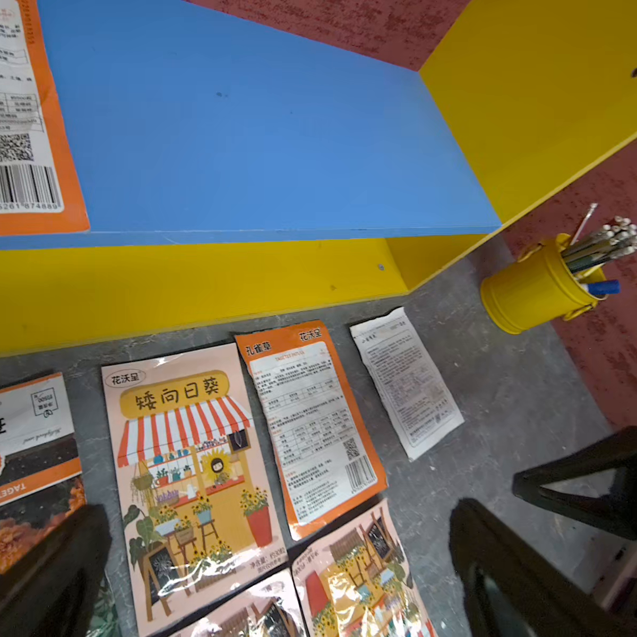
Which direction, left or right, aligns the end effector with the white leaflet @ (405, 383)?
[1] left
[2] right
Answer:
2
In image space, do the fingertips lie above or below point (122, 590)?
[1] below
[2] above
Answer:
2
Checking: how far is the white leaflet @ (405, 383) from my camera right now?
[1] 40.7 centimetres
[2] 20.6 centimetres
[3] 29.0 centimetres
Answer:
1
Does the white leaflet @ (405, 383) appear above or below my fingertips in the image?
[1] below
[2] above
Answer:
2
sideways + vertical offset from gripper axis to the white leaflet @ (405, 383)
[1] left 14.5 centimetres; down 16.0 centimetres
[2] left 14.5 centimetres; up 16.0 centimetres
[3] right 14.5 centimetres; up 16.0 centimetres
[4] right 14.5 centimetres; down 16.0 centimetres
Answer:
4
